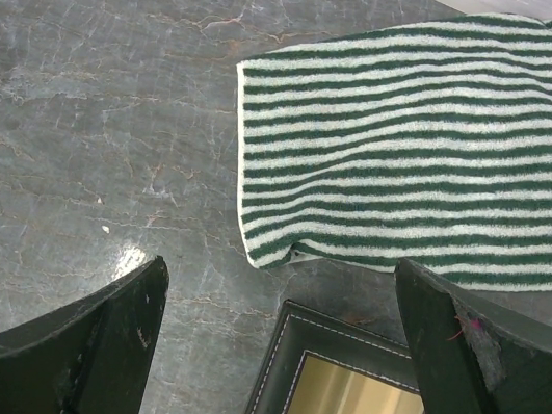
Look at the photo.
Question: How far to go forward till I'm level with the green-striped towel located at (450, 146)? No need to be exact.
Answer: 8 inches.

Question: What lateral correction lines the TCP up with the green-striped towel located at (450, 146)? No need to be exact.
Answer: Right 6 inches.

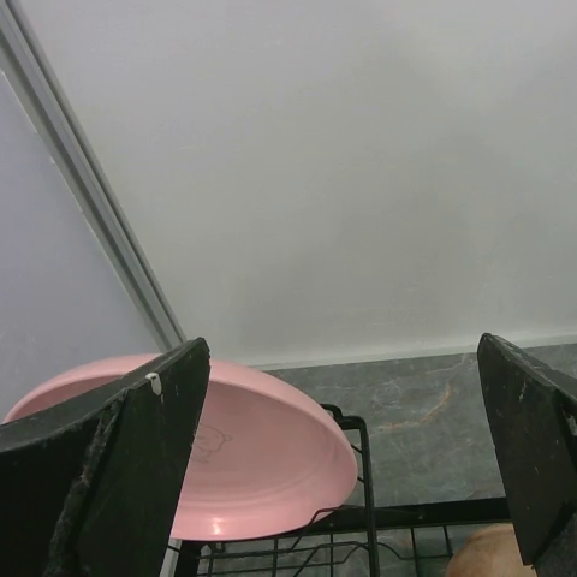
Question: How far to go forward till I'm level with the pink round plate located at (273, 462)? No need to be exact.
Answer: 1 inch.

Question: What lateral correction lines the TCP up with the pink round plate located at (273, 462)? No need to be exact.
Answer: Left 2 inches.

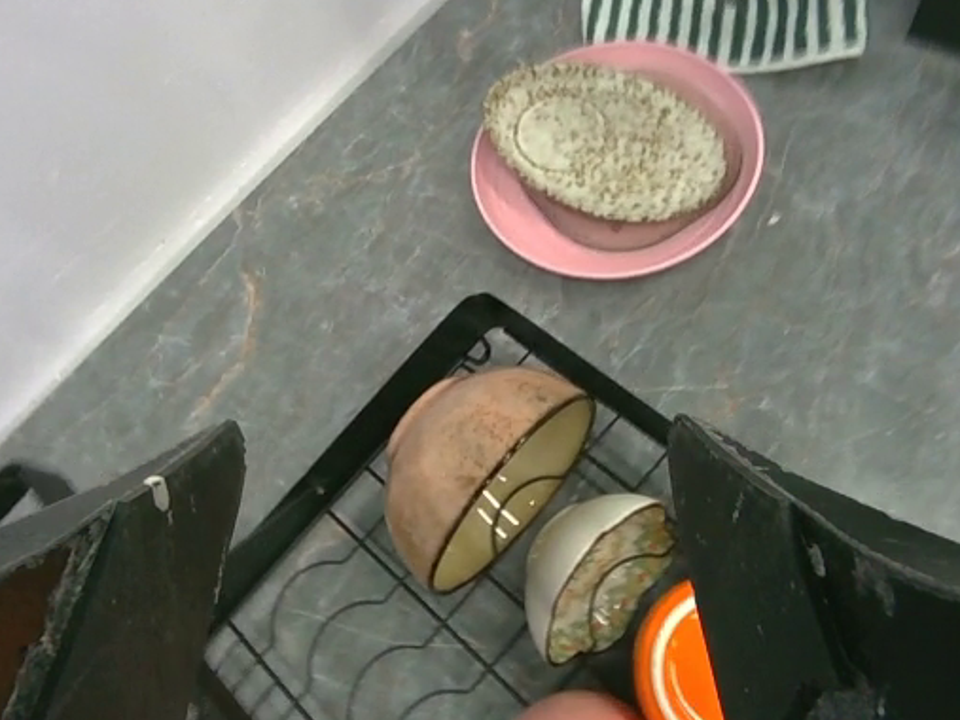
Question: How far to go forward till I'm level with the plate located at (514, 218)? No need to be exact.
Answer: 12 inches.

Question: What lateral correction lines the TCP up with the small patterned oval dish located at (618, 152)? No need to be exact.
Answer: Right 4 inches.

